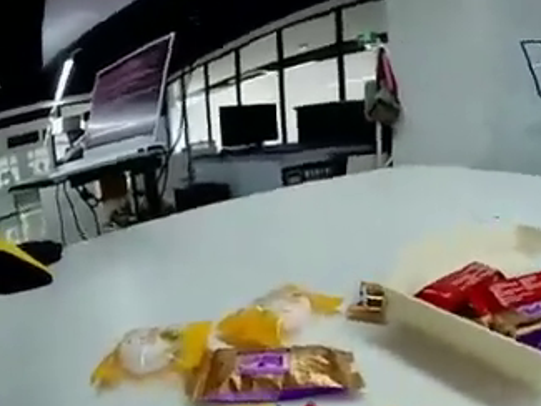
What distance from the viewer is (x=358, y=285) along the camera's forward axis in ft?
0.90

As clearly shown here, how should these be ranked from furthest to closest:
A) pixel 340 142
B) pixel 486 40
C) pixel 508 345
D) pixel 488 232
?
pixel 340 142
pixel 486 40
pixel 488 232
pixel 508 345

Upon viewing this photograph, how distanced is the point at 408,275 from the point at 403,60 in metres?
2.75

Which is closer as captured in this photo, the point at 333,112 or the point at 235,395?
the point at 235,395

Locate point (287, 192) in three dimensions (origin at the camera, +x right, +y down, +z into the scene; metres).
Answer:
(0.035, -0.023, 0.751)

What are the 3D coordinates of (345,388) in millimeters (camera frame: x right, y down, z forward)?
(34, 89, 150)

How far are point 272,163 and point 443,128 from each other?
1.31m

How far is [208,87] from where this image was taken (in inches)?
213.57

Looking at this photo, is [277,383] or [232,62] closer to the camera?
[277,383]

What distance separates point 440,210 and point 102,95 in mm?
850

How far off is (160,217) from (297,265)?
0.63m

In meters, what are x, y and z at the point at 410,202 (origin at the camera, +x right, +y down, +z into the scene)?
(0.233, -0.005, 0.557)

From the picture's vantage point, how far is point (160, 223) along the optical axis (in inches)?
23.33

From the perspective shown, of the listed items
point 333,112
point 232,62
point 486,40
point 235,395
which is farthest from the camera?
point 232,62

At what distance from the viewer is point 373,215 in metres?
0.49

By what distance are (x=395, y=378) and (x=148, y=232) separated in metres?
0.47

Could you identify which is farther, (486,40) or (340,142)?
(340,142)

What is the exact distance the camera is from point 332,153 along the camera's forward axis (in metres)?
2.51

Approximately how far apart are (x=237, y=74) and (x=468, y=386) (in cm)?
533.7

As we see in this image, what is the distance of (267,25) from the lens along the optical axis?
14.224 feet

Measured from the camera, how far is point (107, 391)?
0.555ft

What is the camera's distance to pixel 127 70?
77.4 cm

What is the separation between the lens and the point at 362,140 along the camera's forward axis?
3.00 m
